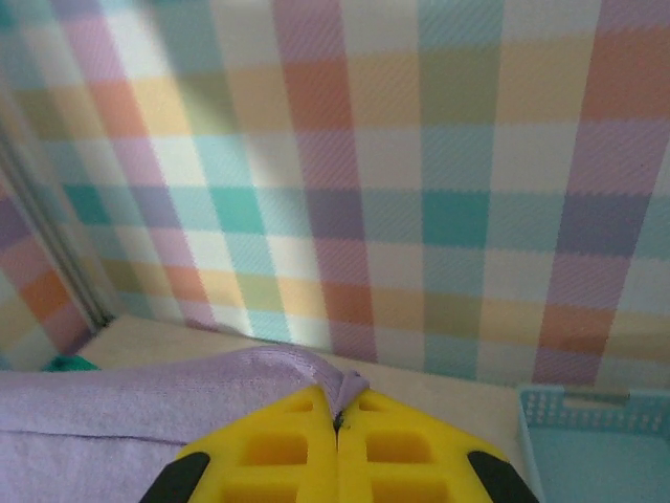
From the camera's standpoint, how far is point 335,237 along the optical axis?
25.64 inches

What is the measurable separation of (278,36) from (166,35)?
16.8 centimetres

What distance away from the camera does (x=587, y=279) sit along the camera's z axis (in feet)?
1.809

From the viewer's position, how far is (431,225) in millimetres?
584

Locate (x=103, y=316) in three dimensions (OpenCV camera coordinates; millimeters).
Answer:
(-555, 156, 999)

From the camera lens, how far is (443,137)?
512 millimetres

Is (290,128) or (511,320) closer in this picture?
(290,128)

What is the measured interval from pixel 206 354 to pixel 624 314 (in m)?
0.720

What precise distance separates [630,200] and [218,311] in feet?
2.357

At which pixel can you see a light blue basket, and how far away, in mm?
[592, 445], 567 mm

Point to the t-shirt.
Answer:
(158, 402)

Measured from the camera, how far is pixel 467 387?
0.686 metres

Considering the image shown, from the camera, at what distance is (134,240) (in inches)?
32.21

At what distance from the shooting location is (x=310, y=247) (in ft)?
2.229

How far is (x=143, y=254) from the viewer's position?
0.831 metres

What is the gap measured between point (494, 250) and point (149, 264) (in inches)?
26.07

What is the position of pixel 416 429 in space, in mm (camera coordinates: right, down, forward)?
(15, 30, 70)

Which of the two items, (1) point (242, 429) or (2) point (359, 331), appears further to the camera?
(2) point (359, 331)

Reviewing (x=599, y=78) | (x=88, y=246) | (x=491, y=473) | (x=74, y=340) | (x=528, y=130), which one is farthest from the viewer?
(x=74, y=340)
